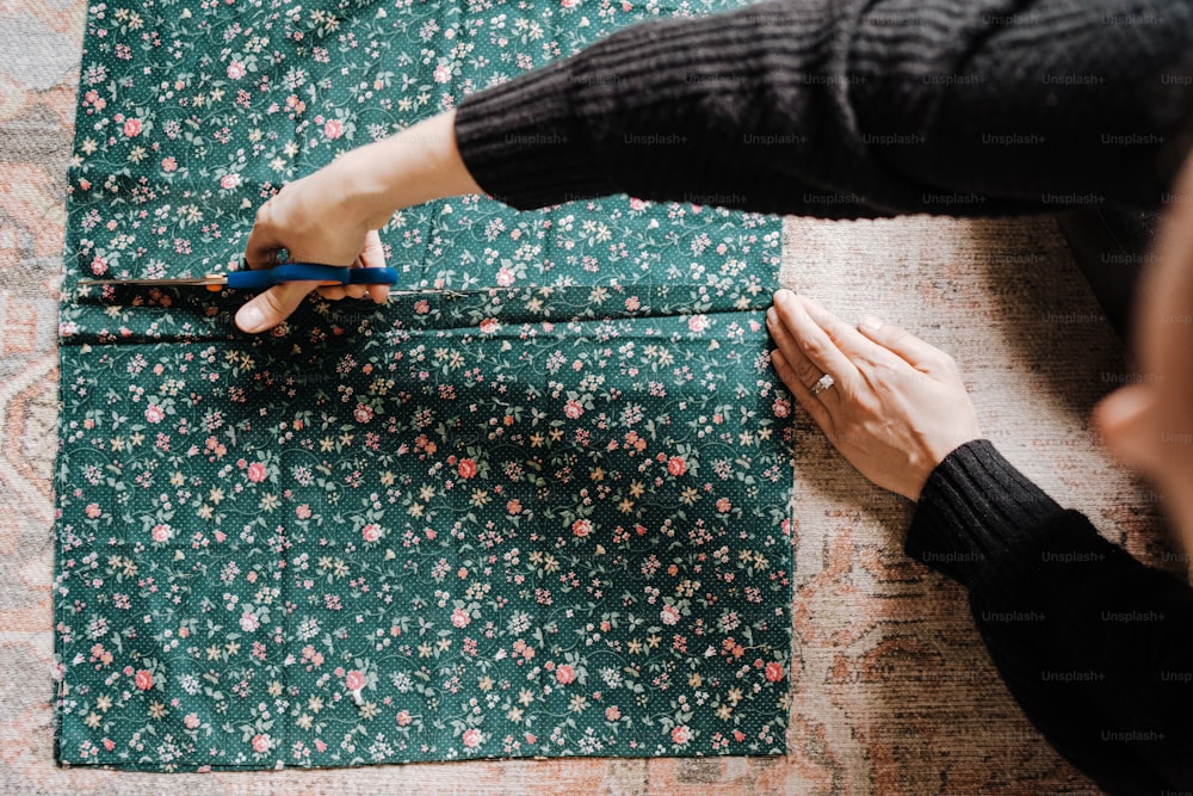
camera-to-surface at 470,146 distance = 608 millimetres
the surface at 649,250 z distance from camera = 775 millimetres
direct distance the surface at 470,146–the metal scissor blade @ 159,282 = 284 millimetres
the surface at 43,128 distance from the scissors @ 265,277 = 227 millimetres
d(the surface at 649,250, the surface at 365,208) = 210 millimetres
